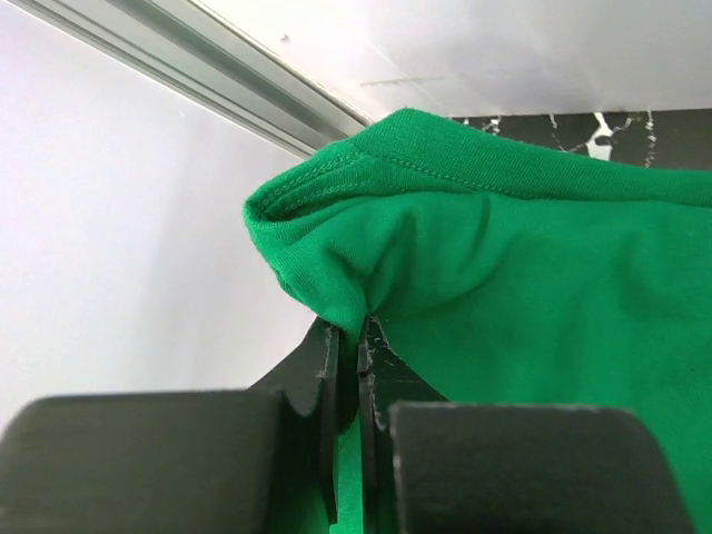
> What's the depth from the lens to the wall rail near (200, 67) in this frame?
It's about 20.2cm away.
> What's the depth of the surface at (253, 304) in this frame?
It's about 26.1cm away.
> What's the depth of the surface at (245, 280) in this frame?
It's about 25.4cm away.
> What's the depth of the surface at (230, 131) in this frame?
It's about 23.0cm away.
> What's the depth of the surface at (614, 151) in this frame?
It's about 17.2cm away.
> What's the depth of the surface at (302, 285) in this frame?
It's about 11.8cm away.
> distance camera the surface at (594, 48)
Somewhere near 15.2cm.
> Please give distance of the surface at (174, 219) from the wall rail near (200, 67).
Best guess: 7.4cm.
